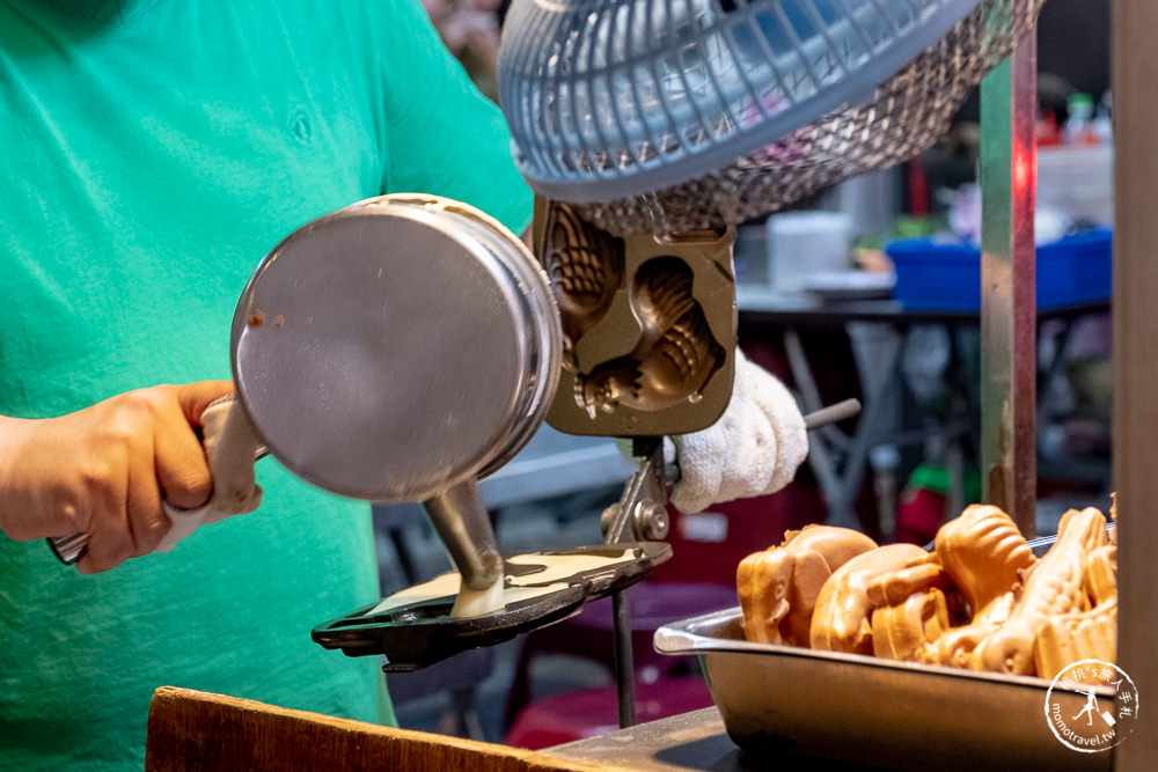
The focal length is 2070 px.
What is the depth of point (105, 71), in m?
1.318
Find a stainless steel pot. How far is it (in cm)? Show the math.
Pixel: (397, 360)
Edge pixels: (74, 561), (484, 214)
Apparent size = √((484 - 74)² + (561 - 214)²) = 537 px
Real size ≈ 23.6 cm
Distance from the camera = focal length × real size / apparent size = 2070 × 23.6 / 537 = 91.0 cm
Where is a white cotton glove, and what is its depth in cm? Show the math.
Pixel: (741, 445)
Edge pixels: (679, 509), (789, 392)
Apparent size = √((789 - 679)² + (509 - 392)²) = 161 px
Real size ≈ 10.1 cm
Distance from the camera = focal length × real size / apparent size = 2070 × 10.1 / 161 = 129.9 cm
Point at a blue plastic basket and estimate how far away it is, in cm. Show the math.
Pixel: (961, 272)
Edge pixels: (896, 277), (1109, 267)
Apparent size = √((1109 - 896)² + (277 - 267)²) = 213 px
Real size ≈ 35.5 cm
Distance from the camera = focal length × real size / apparent size = 2070 × 35.5 / 213 = 345.0 cm
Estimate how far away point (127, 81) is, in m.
1.328
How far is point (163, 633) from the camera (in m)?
1.299
